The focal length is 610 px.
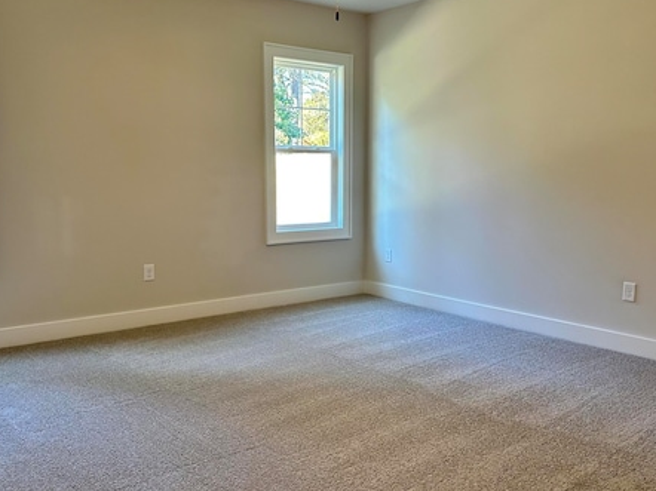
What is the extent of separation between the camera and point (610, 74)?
3.86m

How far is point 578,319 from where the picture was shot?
4.17 meters

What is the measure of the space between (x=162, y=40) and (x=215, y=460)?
3.20m

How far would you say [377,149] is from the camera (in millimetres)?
5575

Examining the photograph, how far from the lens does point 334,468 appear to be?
2422 mm

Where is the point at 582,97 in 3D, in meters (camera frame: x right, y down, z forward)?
(1.68, -0.98, 4.02)

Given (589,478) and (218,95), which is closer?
(589,478)

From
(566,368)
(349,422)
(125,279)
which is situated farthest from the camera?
(125,279)

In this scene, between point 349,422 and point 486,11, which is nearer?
point 349,422

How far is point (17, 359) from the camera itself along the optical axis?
3.78 m

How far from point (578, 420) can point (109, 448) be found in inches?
84.6

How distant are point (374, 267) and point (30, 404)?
3.34 metres

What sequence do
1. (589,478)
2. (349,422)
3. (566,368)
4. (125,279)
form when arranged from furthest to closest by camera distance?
(125,279), (566,368), (349,422), (589,478)

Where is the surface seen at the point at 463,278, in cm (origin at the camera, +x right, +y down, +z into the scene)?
(110, 27, 490)

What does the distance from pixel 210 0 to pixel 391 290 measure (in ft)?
9.30

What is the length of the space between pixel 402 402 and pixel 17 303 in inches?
105

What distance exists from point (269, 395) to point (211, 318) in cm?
175

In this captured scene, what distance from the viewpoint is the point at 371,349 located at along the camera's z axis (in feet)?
13.1

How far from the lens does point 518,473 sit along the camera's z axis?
2370 mm

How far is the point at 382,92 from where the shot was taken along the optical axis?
18.0ft

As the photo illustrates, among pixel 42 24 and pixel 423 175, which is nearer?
pixel 42 24

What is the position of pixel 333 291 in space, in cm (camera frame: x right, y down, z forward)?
(5, 43, 562)

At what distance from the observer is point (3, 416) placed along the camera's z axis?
9.62 feet
